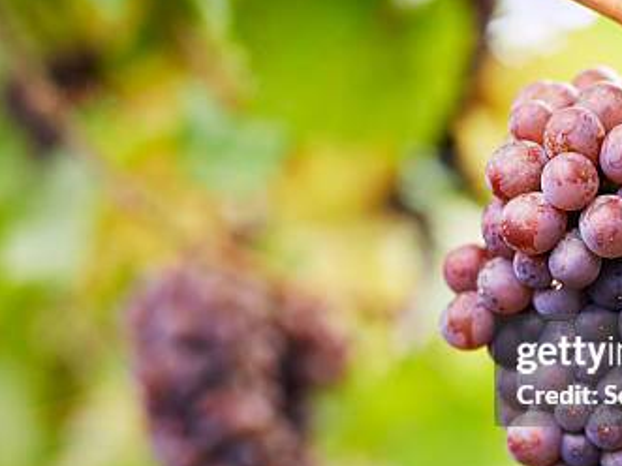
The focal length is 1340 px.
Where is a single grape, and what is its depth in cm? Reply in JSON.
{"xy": [532, 224], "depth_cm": 35.2}
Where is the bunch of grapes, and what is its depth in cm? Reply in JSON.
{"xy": [594, 282], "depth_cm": 36.8}
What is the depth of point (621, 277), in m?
0.36
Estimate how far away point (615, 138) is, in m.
0.35
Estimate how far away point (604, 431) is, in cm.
36.1
